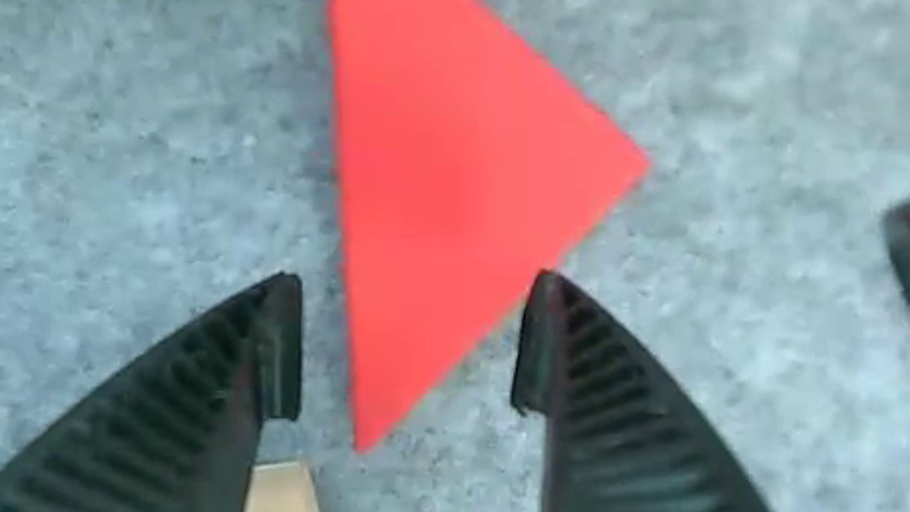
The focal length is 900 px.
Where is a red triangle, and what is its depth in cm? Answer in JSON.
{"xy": [478, 166], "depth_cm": 14.7}
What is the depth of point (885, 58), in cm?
13.9
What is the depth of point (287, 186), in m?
0.153
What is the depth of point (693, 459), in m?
0.089
